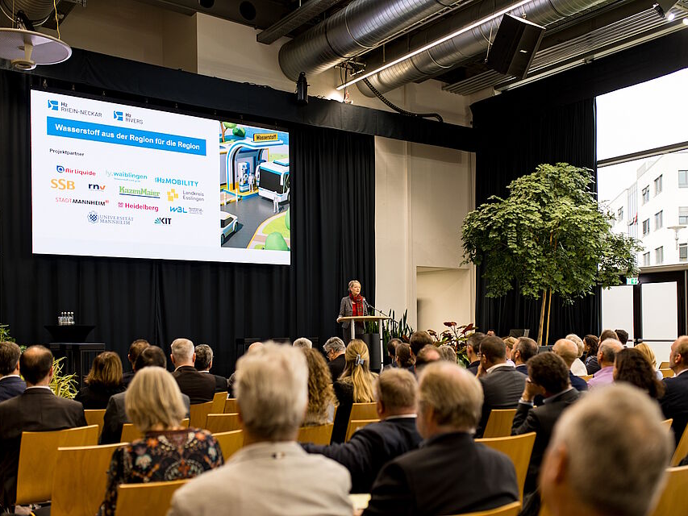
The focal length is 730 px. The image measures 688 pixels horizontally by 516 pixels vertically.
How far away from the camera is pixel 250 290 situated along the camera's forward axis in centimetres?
1061

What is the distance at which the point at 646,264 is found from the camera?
436 inches

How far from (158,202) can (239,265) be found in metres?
1.79

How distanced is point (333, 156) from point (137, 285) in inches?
149

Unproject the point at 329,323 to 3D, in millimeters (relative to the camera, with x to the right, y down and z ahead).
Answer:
(-222, 1010, 11288)

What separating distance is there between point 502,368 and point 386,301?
7.62 metres

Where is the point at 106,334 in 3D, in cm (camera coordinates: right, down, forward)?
(-300, 96, 933)

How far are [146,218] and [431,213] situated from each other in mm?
5487

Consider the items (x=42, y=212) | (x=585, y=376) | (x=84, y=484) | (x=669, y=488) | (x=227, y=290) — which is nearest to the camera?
(x=669, y=488)

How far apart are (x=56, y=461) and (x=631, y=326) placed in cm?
1005

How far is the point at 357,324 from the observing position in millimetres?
9194

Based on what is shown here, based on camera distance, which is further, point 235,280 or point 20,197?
point 235,280

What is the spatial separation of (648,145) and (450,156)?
3.46m

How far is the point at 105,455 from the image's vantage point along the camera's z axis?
2.88 meters

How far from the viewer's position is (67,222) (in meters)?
8.48

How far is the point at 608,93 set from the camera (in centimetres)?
1122

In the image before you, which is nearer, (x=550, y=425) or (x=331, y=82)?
(x=550, y=425)

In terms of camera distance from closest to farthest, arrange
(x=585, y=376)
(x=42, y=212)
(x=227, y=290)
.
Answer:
(x=585, y=376), (x=42, y=212), (x=227, y=290)

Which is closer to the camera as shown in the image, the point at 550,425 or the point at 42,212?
the point at 550,425

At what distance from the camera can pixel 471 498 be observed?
1.92m

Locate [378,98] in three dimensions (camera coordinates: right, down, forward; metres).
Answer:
(0.58, -2.65, 12.20)

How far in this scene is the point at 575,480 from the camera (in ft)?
3.35

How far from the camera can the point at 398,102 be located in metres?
12.4
